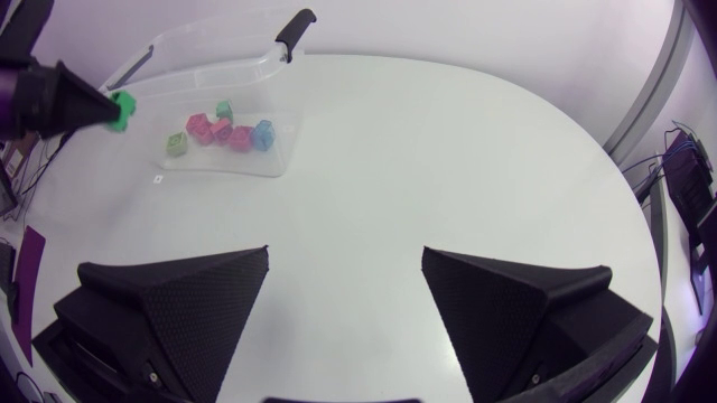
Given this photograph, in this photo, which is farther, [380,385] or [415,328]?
[415,328]

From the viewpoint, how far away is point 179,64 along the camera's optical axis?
30.9cm

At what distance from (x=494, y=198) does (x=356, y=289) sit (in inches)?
8.71

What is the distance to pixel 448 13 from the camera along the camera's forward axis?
0.427 meters

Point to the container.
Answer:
(213, 62)

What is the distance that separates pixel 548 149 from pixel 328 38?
52.2 centimetres

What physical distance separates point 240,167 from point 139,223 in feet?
0.618

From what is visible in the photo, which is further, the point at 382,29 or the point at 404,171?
the point at 382,29

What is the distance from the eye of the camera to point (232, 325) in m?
0.070

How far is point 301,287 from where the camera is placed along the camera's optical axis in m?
0.250

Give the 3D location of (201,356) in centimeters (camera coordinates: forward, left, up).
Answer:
(5.0, 4.1, -4.6)

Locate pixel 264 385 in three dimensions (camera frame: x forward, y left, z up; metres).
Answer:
(0.188, 0.083, -0.197)

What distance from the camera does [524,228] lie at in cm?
28.3

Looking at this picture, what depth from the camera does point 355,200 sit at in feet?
1.017

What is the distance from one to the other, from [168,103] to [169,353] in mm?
248

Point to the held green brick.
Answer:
(124, 105)

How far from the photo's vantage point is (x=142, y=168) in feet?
1.132

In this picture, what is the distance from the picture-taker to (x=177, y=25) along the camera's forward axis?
44.3 cm

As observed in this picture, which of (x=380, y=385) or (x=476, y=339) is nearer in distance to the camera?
(x=476, y=339)
